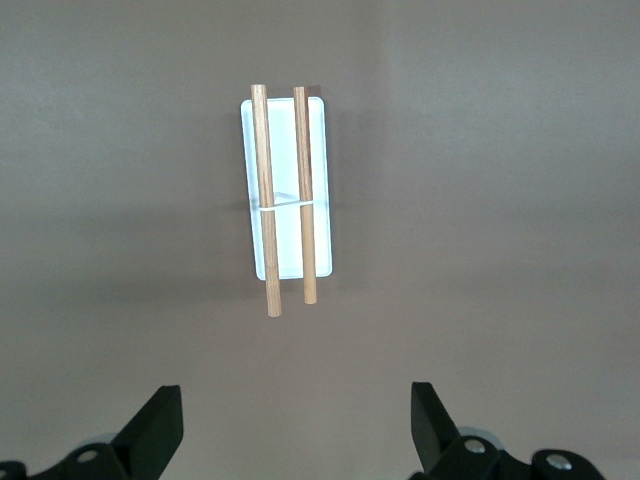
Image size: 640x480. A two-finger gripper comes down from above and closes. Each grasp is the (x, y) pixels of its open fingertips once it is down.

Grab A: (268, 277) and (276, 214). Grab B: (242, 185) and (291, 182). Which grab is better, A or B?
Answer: B

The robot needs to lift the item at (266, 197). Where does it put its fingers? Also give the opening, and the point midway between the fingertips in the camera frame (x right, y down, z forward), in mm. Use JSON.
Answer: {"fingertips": [[244, 195], [290, 190]], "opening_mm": 50, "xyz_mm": [-60, -56, 422]}

